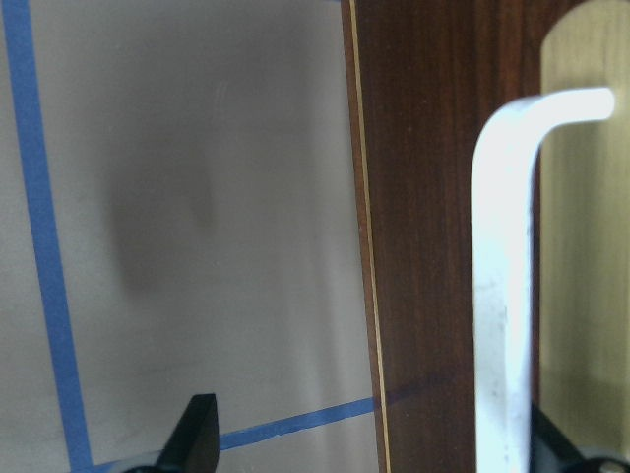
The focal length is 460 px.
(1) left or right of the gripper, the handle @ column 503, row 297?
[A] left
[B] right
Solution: B
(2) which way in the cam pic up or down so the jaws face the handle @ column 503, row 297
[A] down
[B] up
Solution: B
